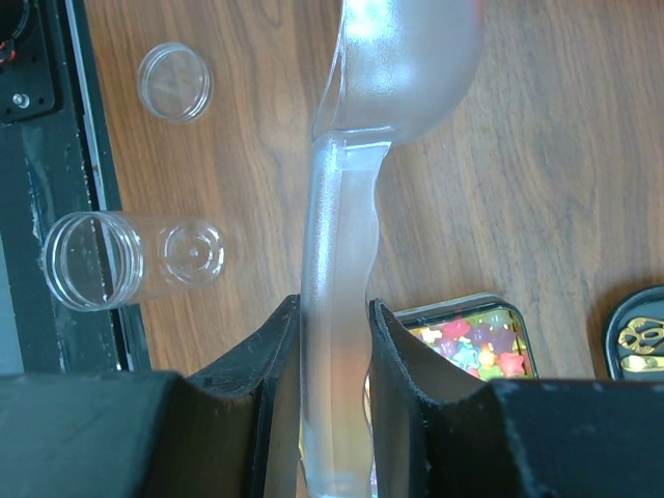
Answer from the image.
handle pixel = [334, 312]
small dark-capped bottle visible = no
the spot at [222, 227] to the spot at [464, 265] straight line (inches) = 8.1
